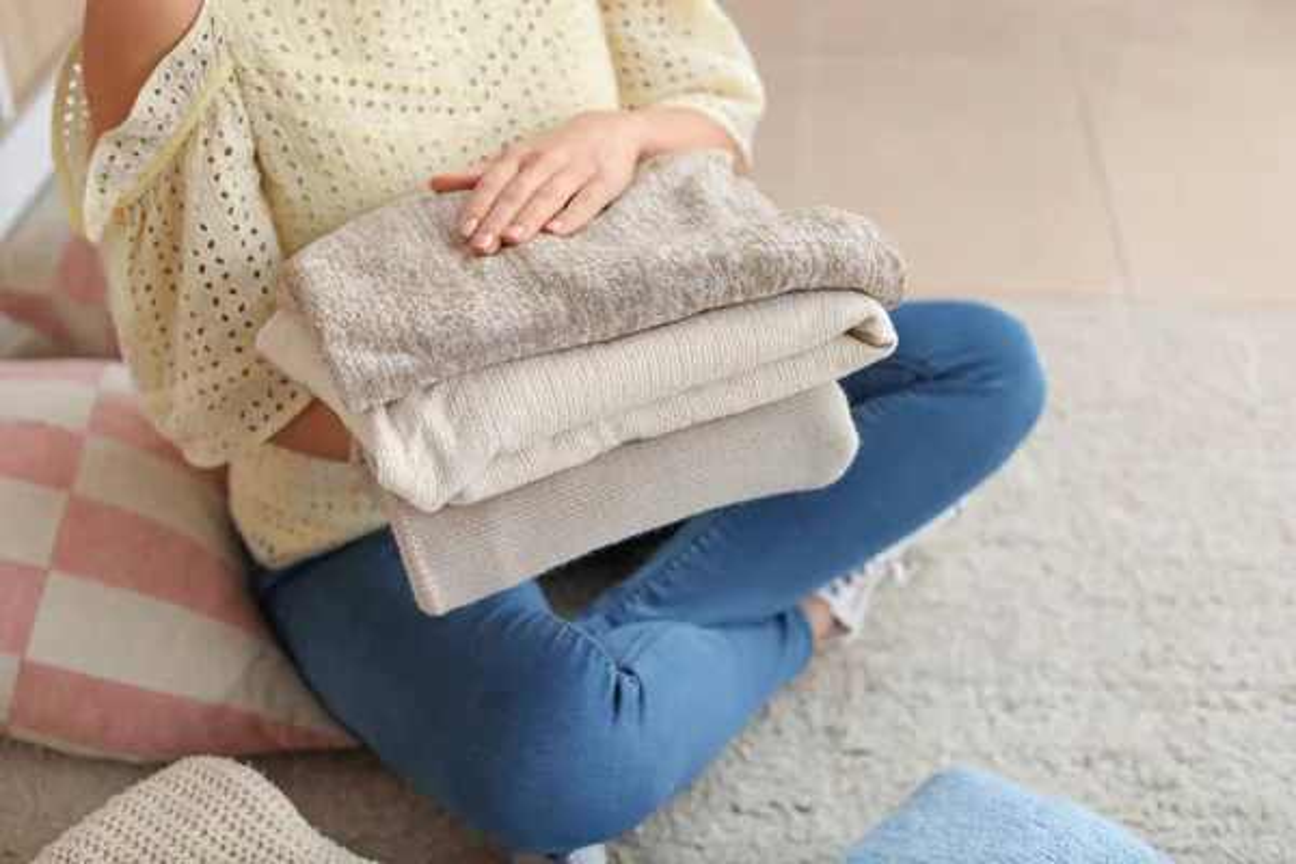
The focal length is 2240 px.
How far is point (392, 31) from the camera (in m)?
1.462
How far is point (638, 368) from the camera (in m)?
1.305
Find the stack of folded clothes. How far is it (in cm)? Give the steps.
Location: (588, 368)
Endpoints: (316, 394), (886, 316)
Size in pixels = √((886 − 316)² + (394 − 316)²) = 575 px
Real size ≈ 34.0 cm
Depth = focal length × real size ÷ size in pixels = 2240 × 34.0 ÷ 575 = 132.5 cm
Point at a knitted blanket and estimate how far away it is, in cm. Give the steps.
Location: (564, 284)
Endpoints: (279, 305), (875, 232)
Size in pixels = √((875 − 279)² + (305 − 232)²) = 600 px
Real size ≈ 35.0 cm
Depth = focal length × real size ÷ size in pixels = 2240 × 35.0 ÷ 600 = 130.7 cm
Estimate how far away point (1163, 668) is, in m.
1.750
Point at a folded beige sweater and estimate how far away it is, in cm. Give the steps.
Location: (590, 392)
Endpoints: (357, 439), (893, 335)
Size in pixels = √((893 − 357)² + (439 − 335)²) = 546 px
Real size ≈ 32.0 cm
Depth = focal length × real size ÷ size in pixels = 2240 × 32.0 ÷ 546 = 131.3 cm
